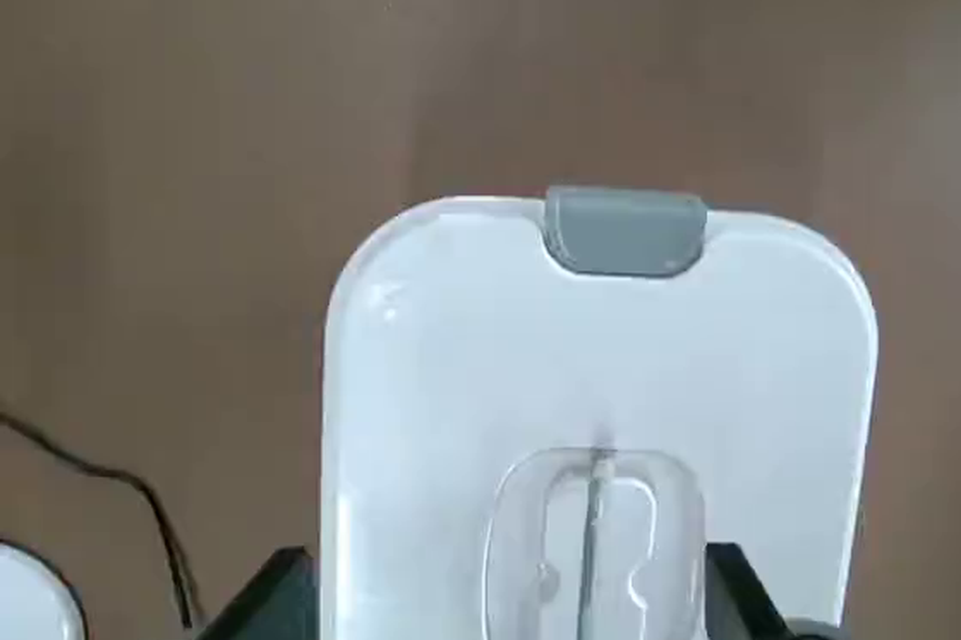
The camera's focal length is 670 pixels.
- Before grasping the recessed handle seen at <599, 568>, does the gripper need to go left? True or false?
- False
- how much further does the gripper need to advance to be level with the recessed handle seen at <599, 568>
I need it in m. A rough figure will do. Tell me briefly.
- Something like 0.13 m.
- What's the tool-frame vertical offset between the gripper's line and the recessed handle seen at <599, 568>? I need it in m. A rough figure will do. Tell me briefly.
- A correction of 0.07 m down.
